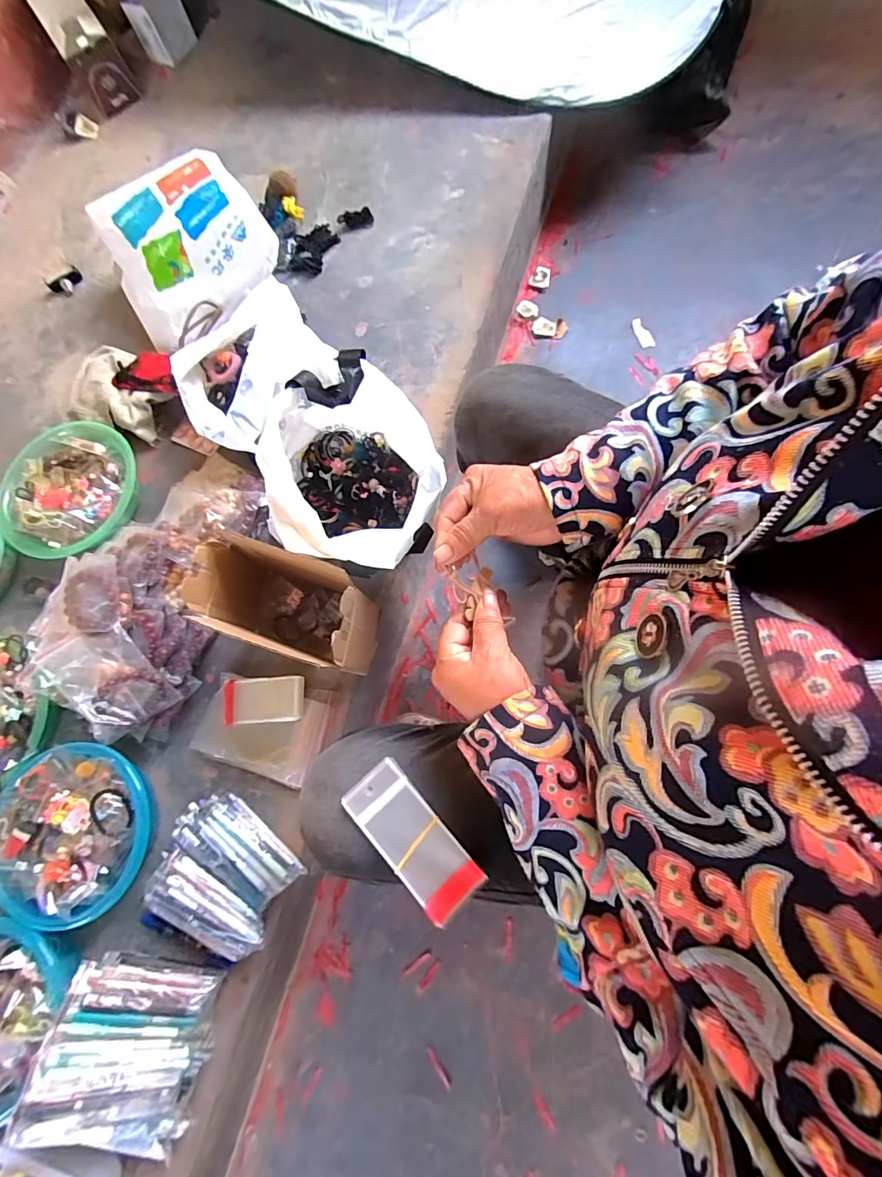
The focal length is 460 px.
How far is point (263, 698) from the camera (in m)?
0.673
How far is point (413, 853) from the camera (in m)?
0.357
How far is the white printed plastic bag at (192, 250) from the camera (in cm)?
81.9
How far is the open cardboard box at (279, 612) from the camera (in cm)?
62.6
